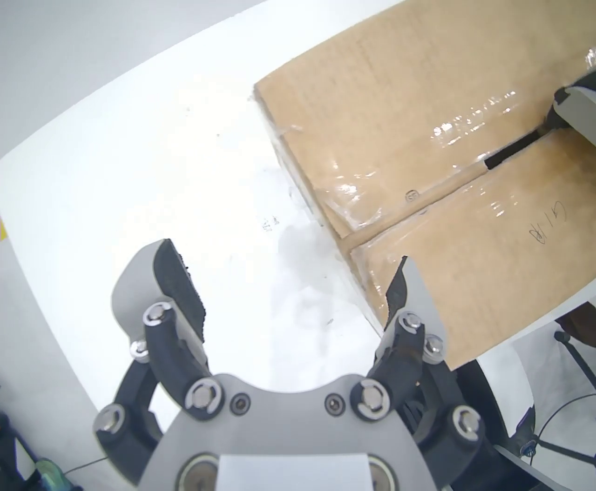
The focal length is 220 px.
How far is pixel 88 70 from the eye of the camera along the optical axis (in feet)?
0.991

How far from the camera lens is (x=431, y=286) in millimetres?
155

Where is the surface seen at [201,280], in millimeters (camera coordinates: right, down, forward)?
(-130, 47, 324)

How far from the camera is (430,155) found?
0.145m

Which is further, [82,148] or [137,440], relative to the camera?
[82,148]

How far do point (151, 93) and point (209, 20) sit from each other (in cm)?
13.0

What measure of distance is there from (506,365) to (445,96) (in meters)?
0.833

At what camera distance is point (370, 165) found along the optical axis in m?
0.147

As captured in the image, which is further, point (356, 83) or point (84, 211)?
point (84, 211)

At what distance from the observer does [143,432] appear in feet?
0.217

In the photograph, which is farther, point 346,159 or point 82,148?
point 82,148

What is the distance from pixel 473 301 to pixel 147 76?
1.497 feet

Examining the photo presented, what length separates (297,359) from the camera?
33.5 cm

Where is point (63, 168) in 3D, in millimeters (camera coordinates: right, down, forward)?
(-340, -120, 309)

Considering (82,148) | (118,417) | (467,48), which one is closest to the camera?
(118,417)

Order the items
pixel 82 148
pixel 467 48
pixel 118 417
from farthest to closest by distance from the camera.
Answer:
pixel 82 148 → pixel 467 48 → pixel 118 417

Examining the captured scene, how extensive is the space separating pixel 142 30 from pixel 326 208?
0.400 meters

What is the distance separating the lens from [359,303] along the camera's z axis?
0.321 metres

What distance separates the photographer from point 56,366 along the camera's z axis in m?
1.007

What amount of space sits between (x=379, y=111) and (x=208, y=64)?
0.906 ft

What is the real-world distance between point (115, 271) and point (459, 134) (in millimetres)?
434

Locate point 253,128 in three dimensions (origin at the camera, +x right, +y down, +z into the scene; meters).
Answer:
(-0.050, -0.163, 0.299)

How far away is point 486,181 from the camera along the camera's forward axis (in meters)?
0.146
